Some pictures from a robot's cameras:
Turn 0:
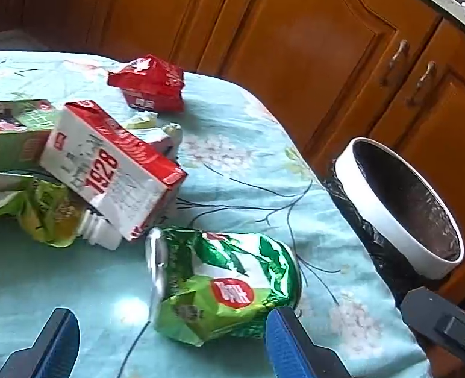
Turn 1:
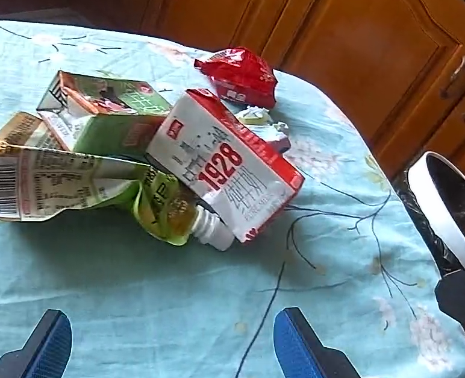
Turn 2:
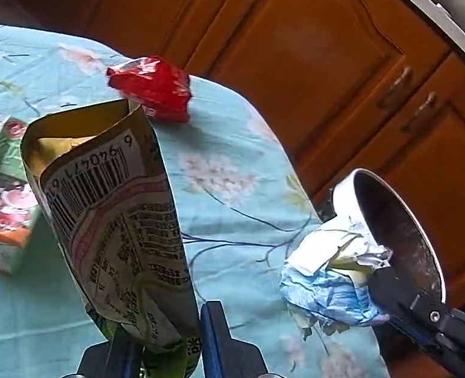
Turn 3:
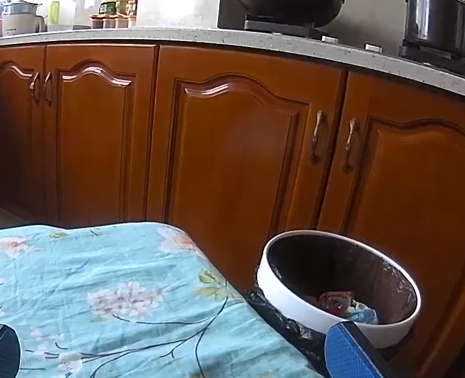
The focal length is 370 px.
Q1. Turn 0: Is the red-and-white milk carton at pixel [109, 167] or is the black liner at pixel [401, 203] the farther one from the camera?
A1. The black liner.

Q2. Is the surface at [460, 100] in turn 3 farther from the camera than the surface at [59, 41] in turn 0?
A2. No.

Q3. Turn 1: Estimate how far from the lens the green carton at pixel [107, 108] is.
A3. 8.5 inches.

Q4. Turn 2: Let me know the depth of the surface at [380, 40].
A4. 27.3 inches.

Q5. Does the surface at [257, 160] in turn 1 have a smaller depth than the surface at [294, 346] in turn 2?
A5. Yes.

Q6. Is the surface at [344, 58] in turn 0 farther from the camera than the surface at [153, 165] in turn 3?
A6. No.

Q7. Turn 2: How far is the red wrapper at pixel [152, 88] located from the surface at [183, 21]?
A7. 26.2 inches.

